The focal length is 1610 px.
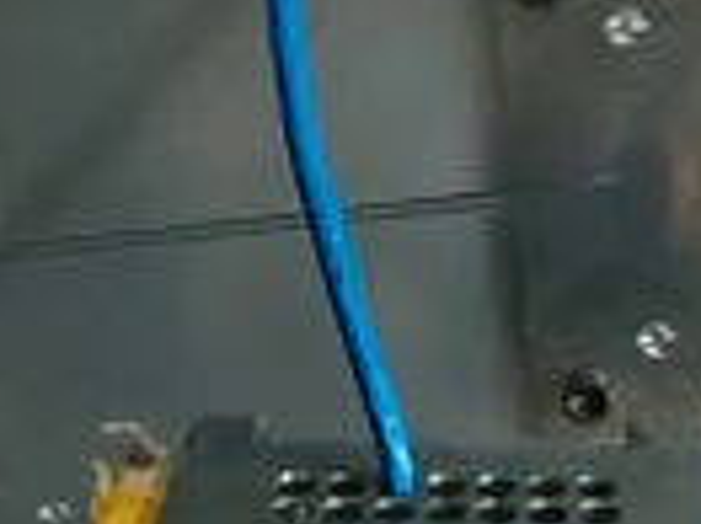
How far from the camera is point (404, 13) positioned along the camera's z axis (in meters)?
0.341

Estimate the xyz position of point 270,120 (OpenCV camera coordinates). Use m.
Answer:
(-0.017, -0.030, 0.350)

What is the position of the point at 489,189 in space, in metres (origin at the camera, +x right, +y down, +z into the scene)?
(0.029, -0.015, 0.344)

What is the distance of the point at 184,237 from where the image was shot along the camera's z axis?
349mm

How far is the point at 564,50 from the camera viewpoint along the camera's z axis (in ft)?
1.092

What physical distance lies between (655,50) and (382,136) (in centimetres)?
5.9

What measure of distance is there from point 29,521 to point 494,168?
12.6cm

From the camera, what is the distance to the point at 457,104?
0.342 metres

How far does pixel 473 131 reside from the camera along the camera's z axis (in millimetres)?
342

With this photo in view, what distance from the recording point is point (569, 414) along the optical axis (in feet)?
1.100

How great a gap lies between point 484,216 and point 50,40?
9.9 centimetres

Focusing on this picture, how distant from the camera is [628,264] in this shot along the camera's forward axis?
1.099 feet

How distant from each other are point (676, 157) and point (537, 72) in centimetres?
3.3

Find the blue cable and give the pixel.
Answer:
[313, 120]

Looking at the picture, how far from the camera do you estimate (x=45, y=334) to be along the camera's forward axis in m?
0.350
